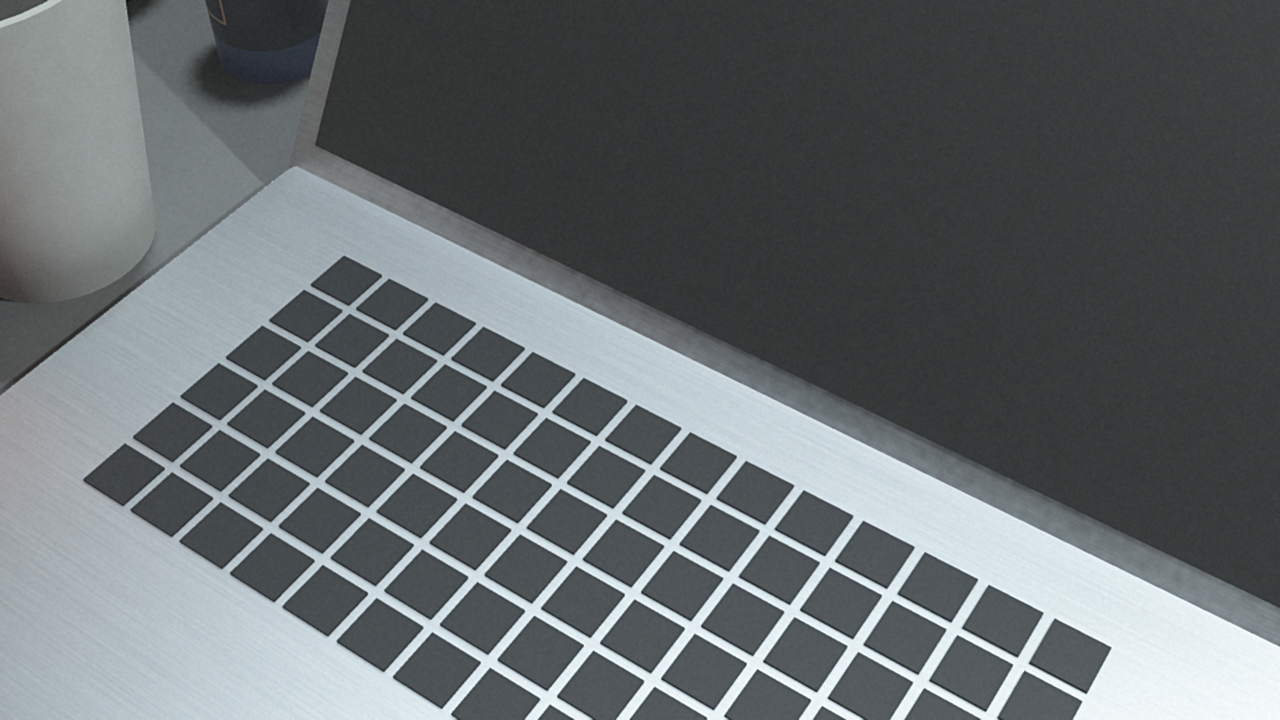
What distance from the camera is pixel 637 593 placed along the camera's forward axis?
16.28 inches

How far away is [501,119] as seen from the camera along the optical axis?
48.9 cm

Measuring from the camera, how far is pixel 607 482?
43.8 centimetres

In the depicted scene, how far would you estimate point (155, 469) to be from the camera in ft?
1.445

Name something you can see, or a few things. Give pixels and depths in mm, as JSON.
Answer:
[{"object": "laptop", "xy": [691, 381], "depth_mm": 465}]

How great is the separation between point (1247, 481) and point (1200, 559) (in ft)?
0.081

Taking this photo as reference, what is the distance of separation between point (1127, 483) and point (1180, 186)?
8.0 cm

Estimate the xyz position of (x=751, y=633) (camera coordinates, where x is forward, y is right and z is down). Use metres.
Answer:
(0.404, 0.029, 0.071)

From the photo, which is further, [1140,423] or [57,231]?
[57,231]

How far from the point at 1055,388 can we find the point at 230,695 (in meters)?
0.231

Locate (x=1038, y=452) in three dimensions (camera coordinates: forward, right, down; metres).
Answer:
(0.424, 0.109, 0.025)

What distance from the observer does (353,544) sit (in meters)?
0.423

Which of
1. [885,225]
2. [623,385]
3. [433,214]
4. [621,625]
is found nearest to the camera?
[621,625]

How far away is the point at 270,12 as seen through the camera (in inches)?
22.03

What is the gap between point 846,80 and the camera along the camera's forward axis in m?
0.434

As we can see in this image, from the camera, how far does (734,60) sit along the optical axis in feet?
1.472

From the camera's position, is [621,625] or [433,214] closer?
[621,625]

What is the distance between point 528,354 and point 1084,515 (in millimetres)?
169
